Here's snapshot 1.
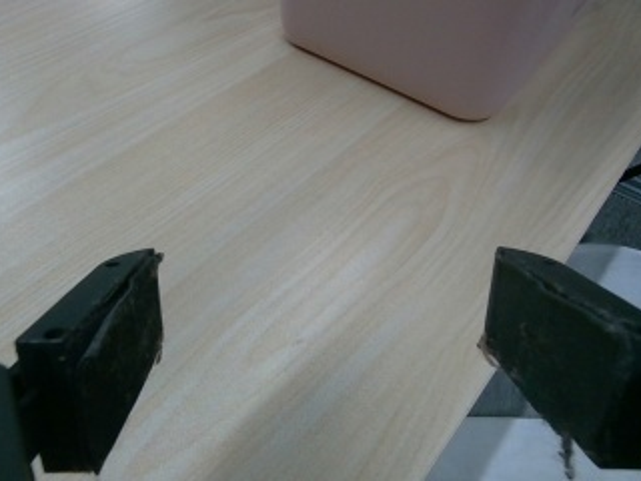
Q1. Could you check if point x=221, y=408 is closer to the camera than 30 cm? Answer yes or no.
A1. Yes.

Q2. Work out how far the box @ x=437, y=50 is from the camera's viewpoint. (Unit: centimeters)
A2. 21.9

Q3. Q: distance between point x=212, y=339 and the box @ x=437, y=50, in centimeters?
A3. 17.3

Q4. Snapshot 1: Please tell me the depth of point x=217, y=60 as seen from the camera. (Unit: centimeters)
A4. 26.3

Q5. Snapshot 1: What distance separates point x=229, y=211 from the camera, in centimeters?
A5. 19.3

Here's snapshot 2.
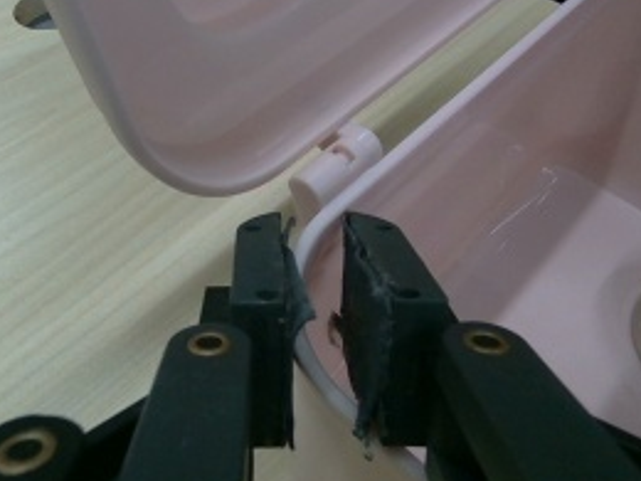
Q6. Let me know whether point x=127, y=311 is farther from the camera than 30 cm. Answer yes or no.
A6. No.

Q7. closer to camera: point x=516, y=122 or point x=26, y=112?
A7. point x=516, y=122

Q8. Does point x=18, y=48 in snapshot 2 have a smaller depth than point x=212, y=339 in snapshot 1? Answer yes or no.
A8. No.

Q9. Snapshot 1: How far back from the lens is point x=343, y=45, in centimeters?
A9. 25.0

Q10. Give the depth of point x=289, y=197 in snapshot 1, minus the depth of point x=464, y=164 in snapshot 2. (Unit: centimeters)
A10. 3.0

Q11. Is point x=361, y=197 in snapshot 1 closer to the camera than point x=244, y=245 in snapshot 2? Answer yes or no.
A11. No.

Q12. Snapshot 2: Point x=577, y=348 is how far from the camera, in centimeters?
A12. 22.1

